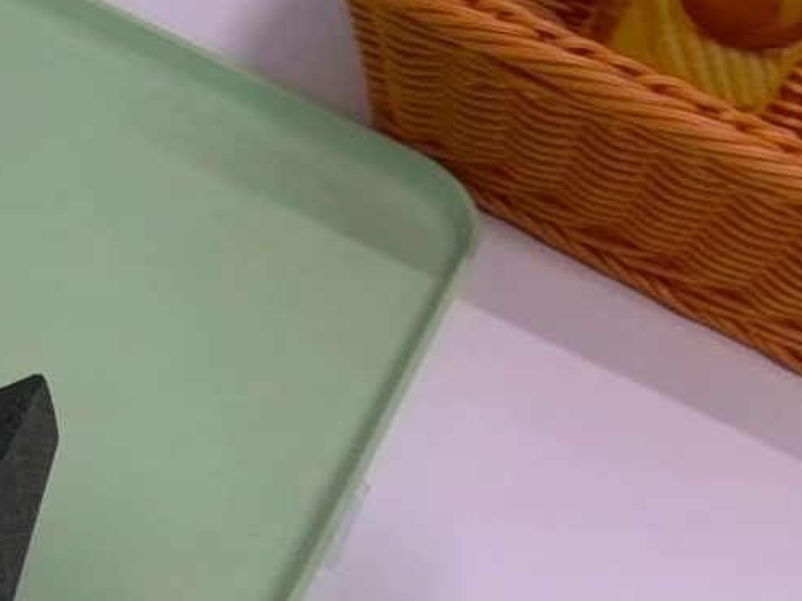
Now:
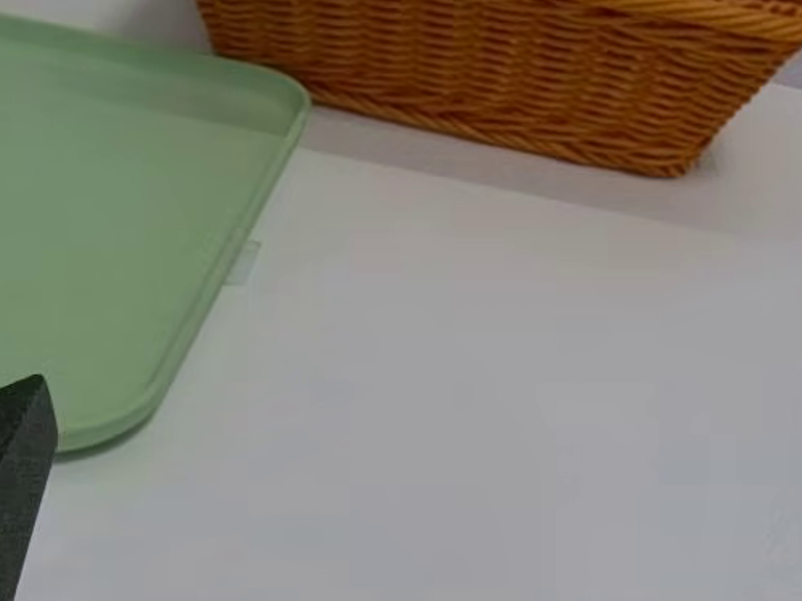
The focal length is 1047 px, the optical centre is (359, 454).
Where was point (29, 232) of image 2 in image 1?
[81, 426]
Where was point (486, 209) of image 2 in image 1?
[669, 447]
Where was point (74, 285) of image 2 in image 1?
[122, 540]
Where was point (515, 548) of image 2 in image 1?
out of view
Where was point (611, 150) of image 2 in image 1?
out of view
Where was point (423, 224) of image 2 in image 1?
[586, 466]
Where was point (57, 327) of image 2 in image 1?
out of view
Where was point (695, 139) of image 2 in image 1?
out of view
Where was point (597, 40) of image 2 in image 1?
out of view
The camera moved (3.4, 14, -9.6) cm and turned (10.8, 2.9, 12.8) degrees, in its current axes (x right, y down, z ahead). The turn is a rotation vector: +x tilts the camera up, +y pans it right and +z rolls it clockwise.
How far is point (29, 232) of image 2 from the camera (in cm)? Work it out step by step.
In image 1: (81, 426)
Lens distortion: small
Corrected for the turn = (81, 426) rotated by (-10.8, -2.9, -12.8) degrees = (41, 695)
Shift in y = 695 − 232 = 463 px
Pixels from centre = 695 − 454 = 241 px
Depth = (focal length × move down − pixels from centre × move ahead) / shift = (1047 × 14 − 241 × (-9.6)) / 463 = (14658 − (-2313.6)) / 463 = 16971.6 / 463 = 36.7 cm
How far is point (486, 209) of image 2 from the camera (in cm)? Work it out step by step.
In image 1: (669, 447)
Lens distortion: small
Corrected for the turn = (669, 447) rotated by (-10.8, -2.9, -12.8) degrees = (628, 580)
Shift in y = 580 − 209 = 371 px
Pixels from centre = 580 − 454 = 126 px
Depth = (focal length × move down − pixels from centre × move ahead) / shift = (1047 × 14 − 126 × (-9.6)) / 371 = (14658 − (-1209.6)) / 371 = 15867.6 / 371 = 42.8 cm
